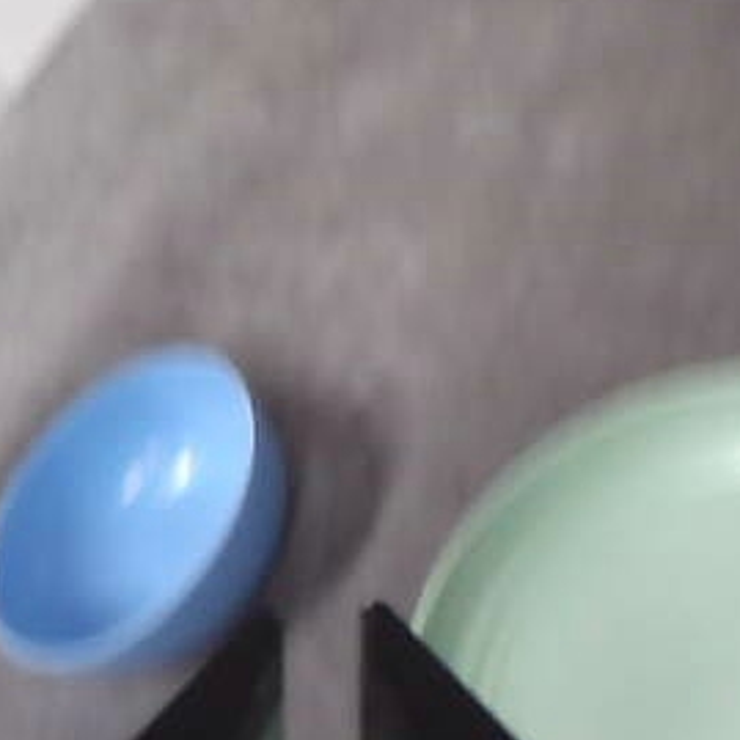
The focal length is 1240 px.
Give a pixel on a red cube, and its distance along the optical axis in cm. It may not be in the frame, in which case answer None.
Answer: None
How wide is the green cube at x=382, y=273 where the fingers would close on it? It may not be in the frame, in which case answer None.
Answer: None
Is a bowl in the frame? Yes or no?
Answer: Yes
